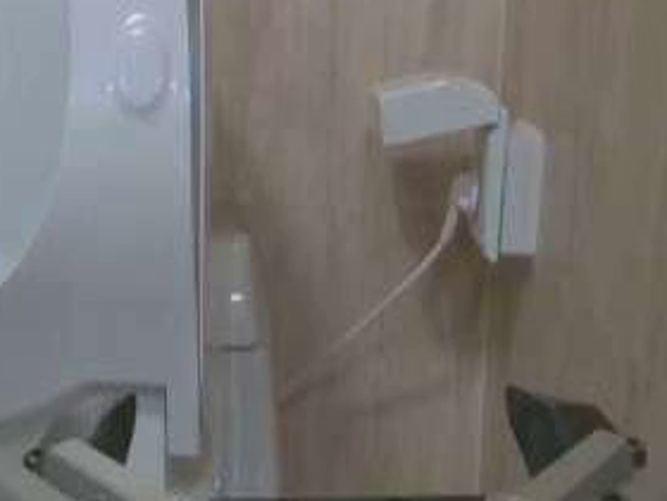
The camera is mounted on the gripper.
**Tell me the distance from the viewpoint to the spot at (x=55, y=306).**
0.497 m

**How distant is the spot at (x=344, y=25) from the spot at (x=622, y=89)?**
0.352 m

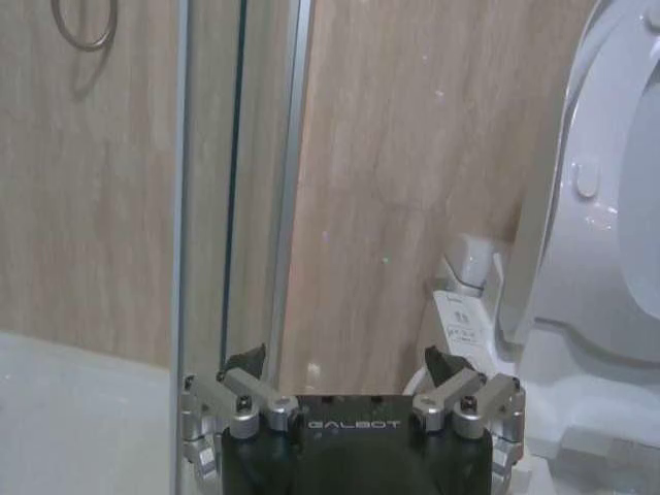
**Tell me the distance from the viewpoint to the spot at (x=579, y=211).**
0.450 m

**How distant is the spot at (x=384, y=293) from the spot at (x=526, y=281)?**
0.391 m

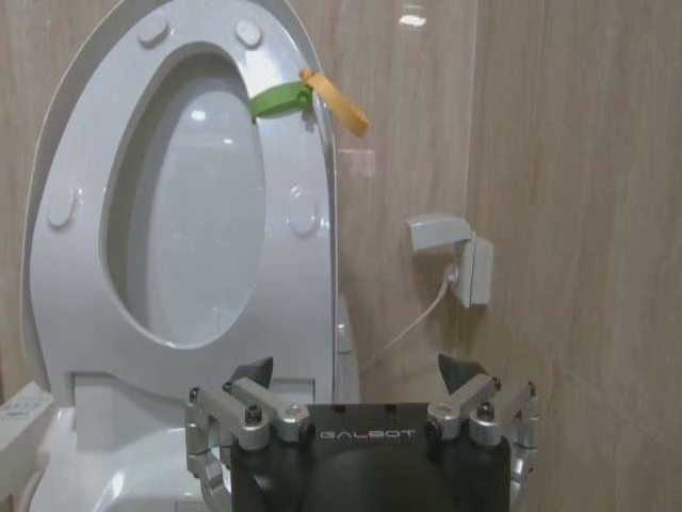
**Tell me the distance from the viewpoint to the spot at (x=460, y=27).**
0.754 m

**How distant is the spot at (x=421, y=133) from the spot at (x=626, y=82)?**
0.432 m

